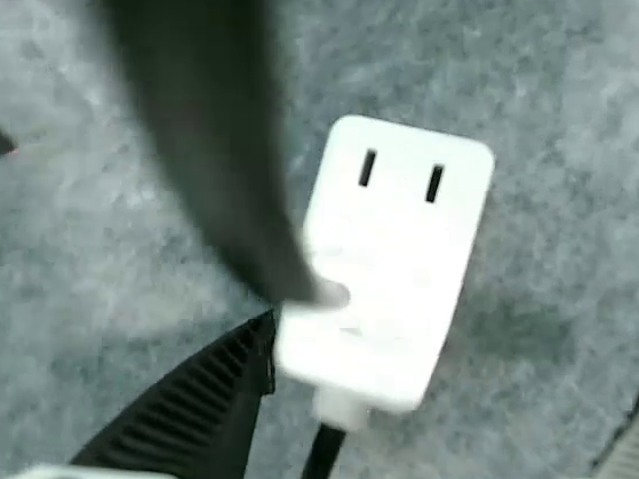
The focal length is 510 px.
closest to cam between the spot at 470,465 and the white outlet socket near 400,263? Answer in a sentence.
The white outlet socket near 400,263 is in front.
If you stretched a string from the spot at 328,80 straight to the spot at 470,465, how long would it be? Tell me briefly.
Around 9.8 centimeters.
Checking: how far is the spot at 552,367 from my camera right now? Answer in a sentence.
Its depth is about 12.1 centimeters.
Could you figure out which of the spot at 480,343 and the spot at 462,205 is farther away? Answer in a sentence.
The spot at 480,343 is the more distant one.
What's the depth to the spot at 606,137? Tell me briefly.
About 10.6 centimeters from the camera.
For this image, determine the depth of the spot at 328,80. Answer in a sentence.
It's 10.6 centimeters away.
